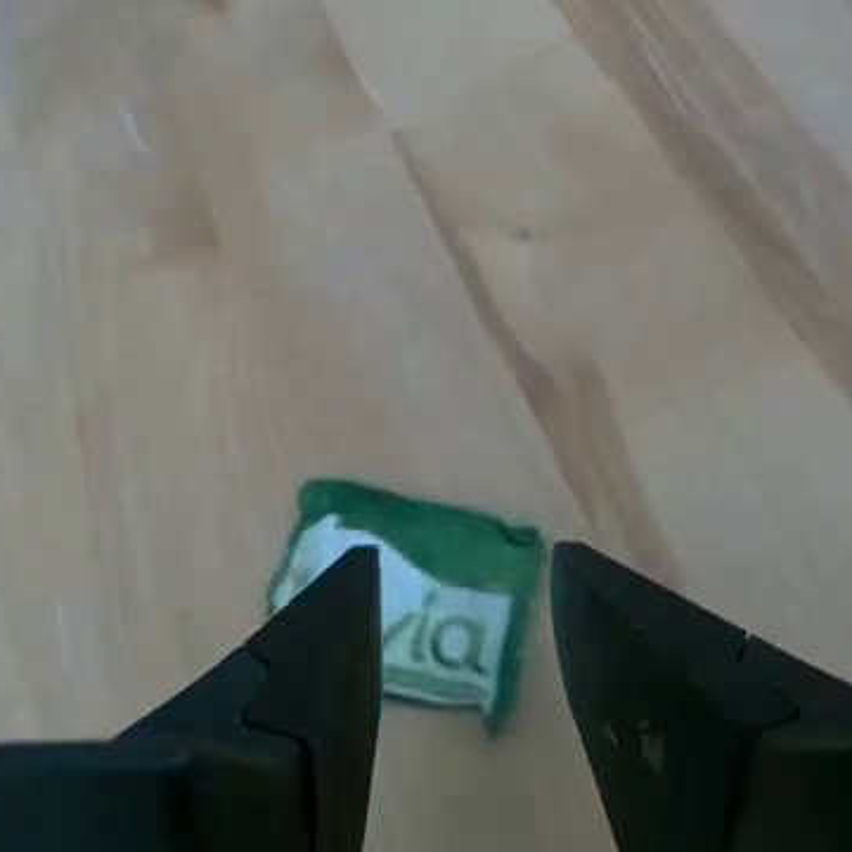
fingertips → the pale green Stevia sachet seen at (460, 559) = 2.1 centimeters
